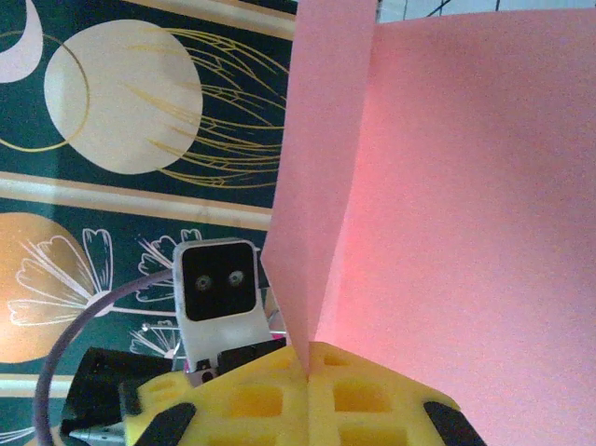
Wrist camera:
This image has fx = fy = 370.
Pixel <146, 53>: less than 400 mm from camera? no
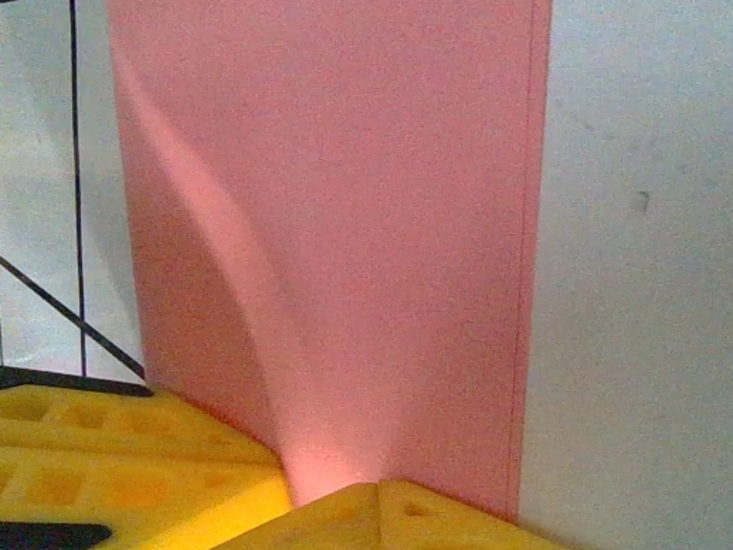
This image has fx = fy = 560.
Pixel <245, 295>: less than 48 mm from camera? no
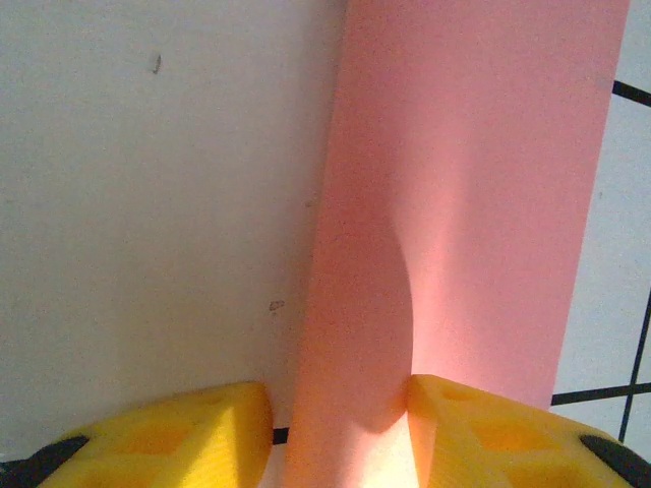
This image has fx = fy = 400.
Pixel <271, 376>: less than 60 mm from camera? no
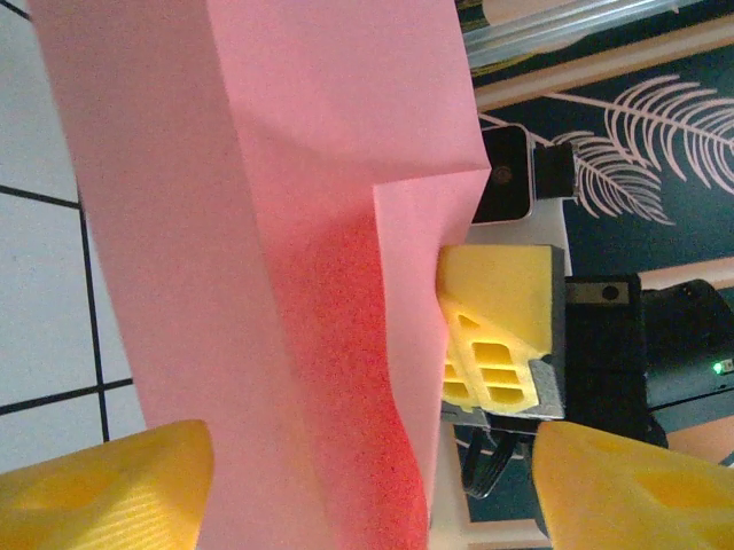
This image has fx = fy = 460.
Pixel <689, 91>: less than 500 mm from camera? no
